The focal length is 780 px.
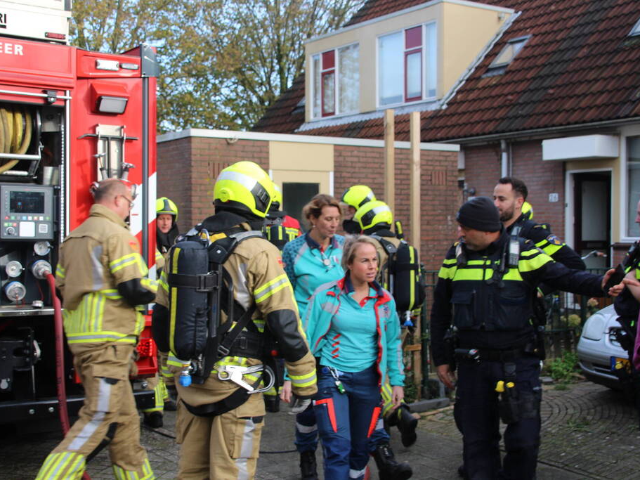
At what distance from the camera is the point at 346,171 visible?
39.1 feet

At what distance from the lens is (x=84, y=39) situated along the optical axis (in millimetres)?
18711

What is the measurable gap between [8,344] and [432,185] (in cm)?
868

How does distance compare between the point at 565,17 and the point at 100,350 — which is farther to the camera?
the point at 565,17

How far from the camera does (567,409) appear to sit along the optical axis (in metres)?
6.97

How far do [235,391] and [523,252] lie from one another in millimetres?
1930

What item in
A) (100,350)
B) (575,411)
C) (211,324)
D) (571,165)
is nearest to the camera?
(211,324)

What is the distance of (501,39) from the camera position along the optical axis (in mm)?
16640

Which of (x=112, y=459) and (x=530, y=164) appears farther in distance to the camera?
(x=530, y=164)

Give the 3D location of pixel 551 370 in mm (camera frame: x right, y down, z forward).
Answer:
(2443, 1374, 8242)

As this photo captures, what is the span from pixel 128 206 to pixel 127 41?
16.2 meters

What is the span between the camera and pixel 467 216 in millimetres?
4533

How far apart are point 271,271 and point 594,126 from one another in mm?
10716

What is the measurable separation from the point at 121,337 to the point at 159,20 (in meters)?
18.6

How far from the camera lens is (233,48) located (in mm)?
25210

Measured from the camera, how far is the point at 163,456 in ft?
18.8

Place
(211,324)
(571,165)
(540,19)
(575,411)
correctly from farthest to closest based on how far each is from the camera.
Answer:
(540,19)
(571,165)
(575,411)
(211,324)

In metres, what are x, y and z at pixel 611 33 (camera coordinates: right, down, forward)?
(5.33, -3.78, 14.27)

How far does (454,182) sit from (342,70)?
6425mm

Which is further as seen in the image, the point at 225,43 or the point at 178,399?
the point at 225,43

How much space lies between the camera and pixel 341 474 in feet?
14.5

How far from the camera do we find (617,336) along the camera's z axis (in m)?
4.88

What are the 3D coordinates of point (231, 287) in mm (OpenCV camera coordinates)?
(-421, 224, 3679)
